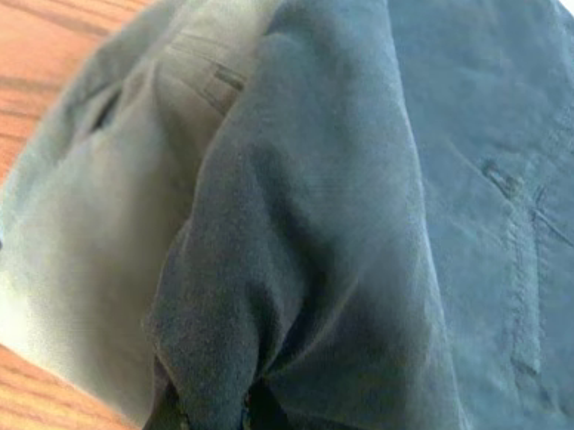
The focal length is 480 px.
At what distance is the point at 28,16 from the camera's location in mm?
271

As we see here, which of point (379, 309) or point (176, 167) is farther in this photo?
point (176, 167)

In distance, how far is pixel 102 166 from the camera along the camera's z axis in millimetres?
227

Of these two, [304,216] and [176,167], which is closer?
[304,216]

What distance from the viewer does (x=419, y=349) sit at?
0.200 meters

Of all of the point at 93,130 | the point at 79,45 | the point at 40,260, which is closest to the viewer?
the point at 40,260

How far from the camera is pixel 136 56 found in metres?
0.264

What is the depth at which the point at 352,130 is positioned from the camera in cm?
20.7

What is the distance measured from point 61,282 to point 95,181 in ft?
0.170

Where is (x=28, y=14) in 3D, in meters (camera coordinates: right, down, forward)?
(-0.155, -0.121, 0.272)

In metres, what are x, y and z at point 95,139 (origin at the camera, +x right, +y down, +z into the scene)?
(-0.097, -0.038, 0.234)

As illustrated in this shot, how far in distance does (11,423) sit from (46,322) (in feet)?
0.146

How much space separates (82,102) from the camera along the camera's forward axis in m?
0.251

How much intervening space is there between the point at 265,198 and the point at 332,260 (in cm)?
3.7

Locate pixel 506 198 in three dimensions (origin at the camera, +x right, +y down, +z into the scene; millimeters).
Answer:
(110, -8, 261)

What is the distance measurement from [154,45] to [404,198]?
0.530 feet

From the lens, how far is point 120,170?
0.742 ft

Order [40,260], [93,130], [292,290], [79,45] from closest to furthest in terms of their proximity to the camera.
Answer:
[292,290] < [40,260] < [93,130] < [79,45]

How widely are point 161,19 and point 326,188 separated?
0.157 metres

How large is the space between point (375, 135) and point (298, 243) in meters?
0.060

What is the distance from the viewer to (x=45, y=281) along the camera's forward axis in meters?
0.208

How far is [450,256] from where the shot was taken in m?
0.239
